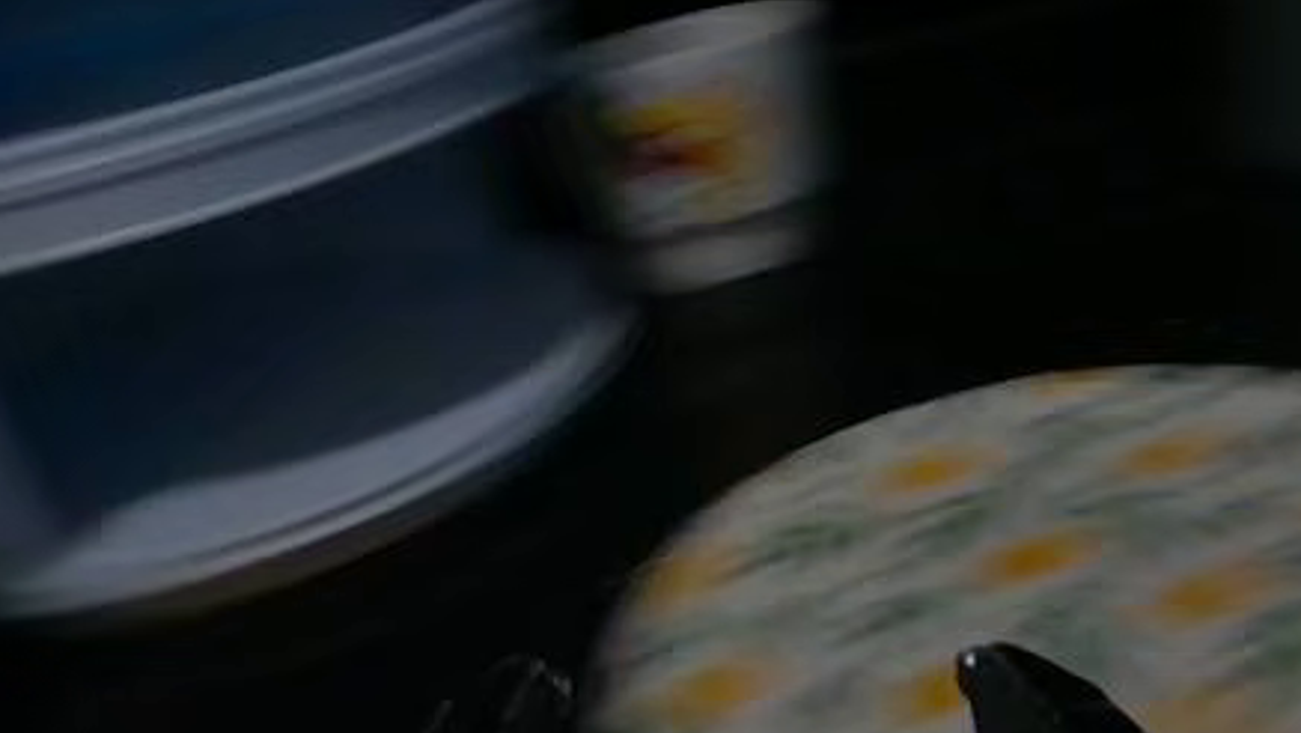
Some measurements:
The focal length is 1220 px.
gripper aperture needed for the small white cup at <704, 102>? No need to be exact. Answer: 3 in
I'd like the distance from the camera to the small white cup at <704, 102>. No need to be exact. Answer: 16 in
